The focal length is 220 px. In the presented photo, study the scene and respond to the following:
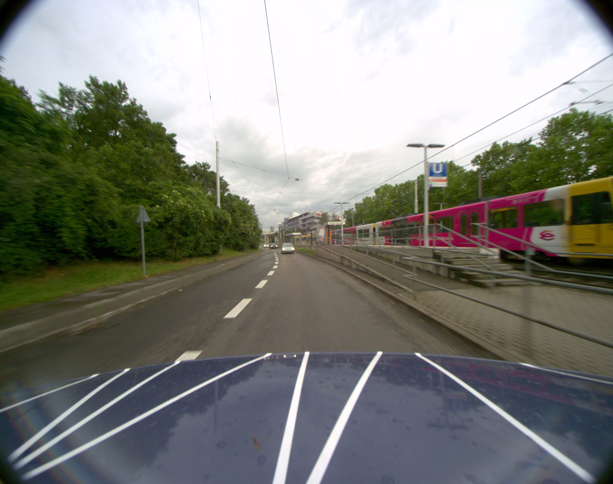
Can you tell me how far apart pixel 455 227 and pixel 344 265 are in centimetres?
830

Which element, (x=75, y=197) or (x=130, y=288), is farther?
(x=130, y=288)

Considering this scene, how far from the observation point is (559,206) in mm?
10866

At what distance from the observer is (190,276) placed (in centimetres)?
1084

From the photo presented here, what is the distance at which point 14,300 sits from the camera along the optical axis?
565cm

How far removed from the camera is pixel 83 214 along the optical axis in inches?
321

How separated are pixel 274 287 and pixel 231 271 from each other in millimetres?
6241

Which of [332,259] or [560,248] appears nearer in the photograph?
[560,248]

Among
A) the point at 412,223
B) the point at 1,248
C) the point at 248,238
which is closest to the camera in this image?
the point at 1,248

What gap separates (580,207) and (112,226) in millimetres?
19264

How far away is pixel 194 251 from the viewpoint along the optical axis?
1655 cm

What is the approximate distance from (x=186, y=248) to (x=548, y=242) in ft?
63.1

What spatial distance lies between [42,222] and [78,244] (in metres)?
1.56

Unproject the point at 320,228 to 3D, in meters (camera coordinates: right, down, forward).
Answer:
(1.37, -1.70, 22.66)

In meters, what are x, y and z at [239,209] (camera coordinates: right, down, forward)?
(-9.31, -4.81, 29.51)

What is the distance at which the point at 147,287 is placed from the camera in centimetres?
828

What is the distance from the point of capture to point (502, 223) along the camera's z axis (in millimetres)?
13693

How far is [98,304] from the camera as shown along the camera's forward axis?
5959 mm

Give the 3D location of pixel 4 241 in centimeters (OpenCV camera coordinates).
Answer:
(-854, -8, 606)

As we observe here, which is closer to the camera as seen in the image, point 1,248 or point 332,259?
point 1,248

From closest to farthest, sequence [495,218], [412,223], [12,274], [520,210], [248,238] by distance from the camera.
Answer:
1. [12,274]
2. [520,210]
3. [495,218]
4. [412,223]
5. [248,238]

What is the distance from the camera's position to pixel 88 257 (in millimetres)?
10002

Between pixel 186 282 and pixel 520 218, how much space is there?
15.9 m
